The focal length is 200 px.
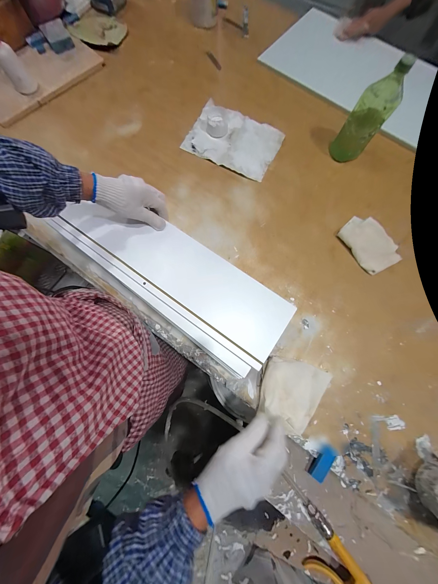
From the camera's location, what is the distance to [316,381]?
0.434 m

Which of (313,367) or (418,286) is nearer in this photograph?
(313,367)

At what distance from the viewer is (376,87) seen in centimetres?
44.5

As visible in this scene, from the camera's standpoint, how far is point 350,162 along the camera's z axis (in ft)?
1.955

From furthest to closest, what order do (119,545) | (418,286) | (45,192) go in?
(418,286) > (45,192) > (119,545)

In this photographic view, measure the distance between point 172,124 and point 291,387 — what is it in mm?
853

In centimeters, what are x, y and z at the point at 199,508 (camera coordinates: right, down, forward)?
(-2.4, 27.6, 24.9)

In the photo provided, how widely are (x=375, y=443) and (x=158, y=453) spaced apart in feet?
3.755

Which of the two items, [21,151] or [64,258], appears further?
[64,258]

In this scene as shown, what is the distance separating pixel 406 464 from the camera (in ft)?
1.353

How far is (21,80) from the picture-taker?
60.5 centimetres

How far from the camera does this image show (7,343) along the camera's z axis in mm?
149

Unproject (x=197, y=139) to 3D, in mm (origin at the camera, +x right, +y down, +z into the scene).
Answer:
(-68, -478, 612)

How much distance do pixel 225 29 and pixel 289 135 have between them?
1.824 ft

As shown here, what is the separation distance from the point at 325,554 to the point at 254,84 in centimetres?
124.5

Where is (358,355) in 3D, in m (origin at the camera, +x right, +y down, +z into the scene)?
(0.333, 0.151, 0.465)

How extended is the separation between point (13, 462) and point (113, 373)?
0.099m

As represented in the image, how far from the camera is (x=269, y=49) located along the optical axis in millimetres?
684

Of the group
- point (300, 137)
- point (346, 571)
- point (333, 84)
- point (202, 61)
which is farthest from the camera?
point (333, 84)

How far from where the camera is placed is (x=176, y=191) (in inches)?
22.25

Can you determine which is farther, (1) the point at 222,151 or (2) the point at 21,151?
(1) the point at 222,151

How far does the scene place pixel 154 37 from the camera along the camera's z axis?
2.432ft

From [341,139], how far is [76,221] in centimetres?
71.5
